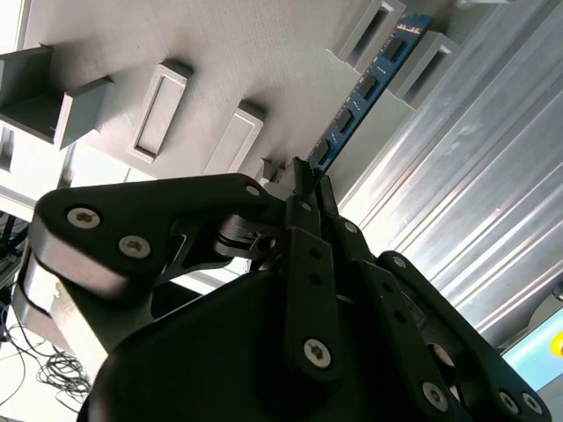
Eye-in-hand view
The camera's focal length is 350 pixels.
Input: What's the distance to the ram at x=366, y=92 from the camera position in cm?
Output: 15.6 cm
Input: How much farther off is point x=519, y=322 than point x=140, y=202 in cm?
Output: 21.3 cm
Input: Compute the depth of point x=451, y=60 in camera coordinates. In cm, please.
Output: 17.0 cm
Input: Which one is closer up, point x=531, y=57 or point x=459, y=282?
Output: point x=531, y=57
